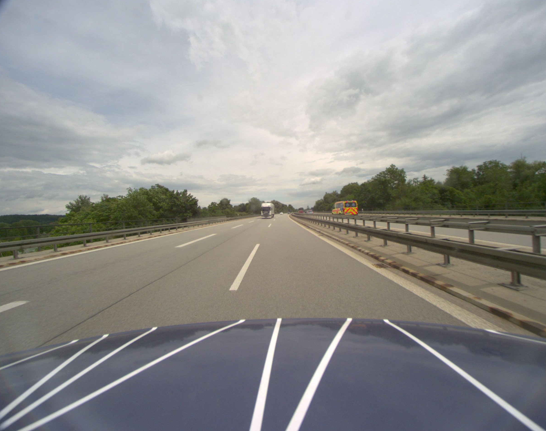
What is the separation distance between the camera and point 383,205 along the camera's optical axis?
211 feet

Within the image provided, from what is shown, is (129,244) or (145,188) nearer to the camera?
(129,244)

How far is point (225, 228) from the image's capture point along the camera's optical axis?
2256 centimetres

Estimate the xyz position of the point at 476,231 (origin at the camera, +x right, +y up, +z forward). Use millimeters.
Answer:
(5108, -405, 5045)

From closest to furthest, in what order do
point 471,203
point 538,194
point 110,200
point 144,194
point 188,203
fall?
point 538,194, point 188,203, point 144,194, point 471,203, point 110,200

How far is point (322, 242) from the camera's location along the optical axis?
1077 centimetres

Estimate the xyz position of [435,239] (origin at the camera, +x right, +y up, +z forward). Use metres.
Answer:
(5.95, -0.86, 7.38)

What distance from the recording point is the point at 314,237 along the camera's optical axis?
40.8ft

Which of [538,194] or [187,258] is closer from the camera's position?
[187,258]

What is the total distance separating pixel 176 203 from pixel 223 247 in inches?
1612

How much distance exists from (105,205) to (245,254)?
65551mm

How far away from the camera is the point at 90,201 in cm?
7019

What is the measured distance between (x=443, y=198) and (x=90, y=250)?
73412 mm

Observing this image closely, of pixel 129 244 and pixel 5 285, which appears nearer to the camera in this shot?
pixel 5 285

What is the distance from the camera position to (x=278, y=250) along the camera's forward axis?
350 inches

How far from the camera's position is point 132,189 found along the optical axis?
79.7 meters

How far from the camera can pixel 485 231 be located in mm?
5098

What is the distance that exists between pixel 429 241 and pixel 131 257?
36.0 ft

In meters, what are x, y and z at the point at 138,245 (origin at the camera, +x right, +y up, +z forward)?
(-7.33, -1.65, 11.58)

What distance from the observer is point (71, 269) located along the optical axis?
6.88m

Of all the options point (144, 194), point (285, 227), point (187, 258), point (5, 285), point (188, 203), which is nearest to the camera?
point (5, 285)

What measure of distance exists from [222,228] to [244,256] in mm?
15498

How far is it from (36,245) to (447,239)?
612 inches
